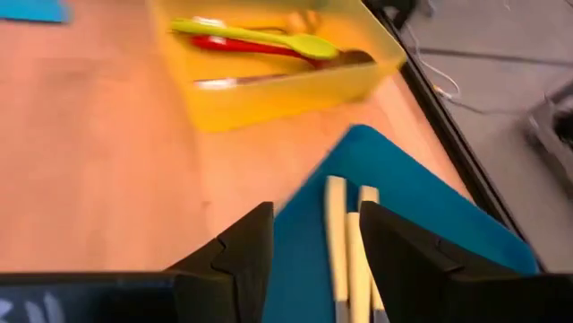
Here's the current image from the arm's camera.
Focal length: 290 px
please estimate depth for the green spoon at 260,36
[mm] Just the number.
338
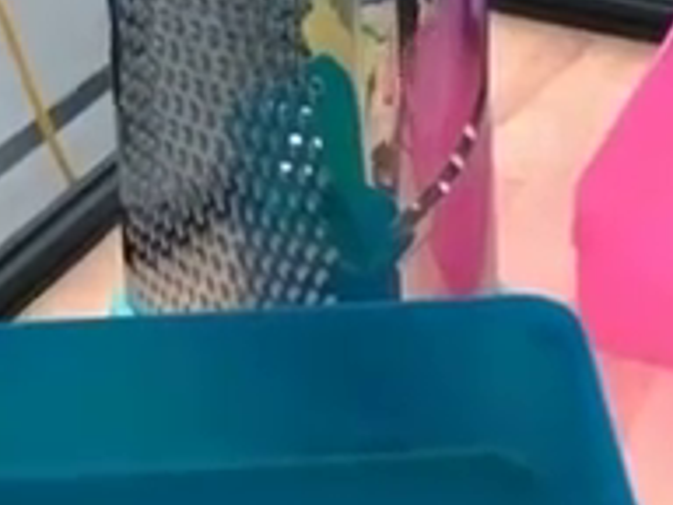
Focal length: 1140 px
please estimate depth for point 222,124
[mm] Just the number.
387
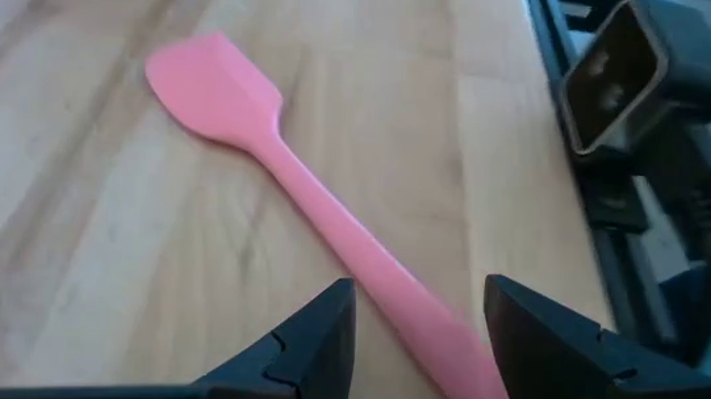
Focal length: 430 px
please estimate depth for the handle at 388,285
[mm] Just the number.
128
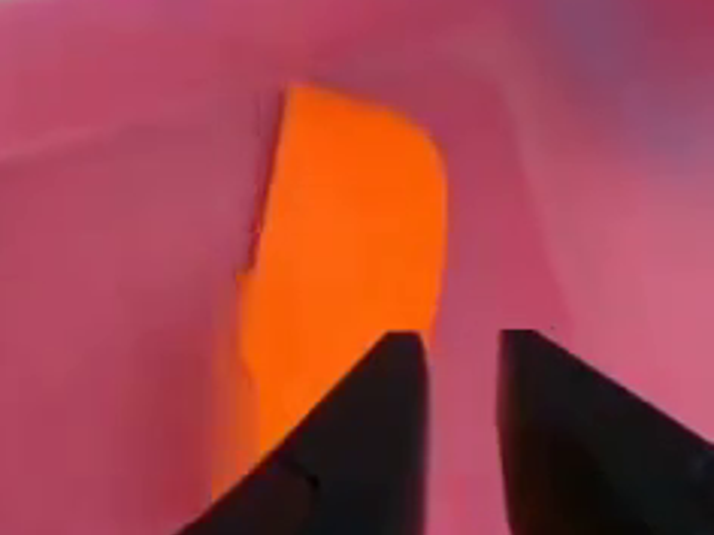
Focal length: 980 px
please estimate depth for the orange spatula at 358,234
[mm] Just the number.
188
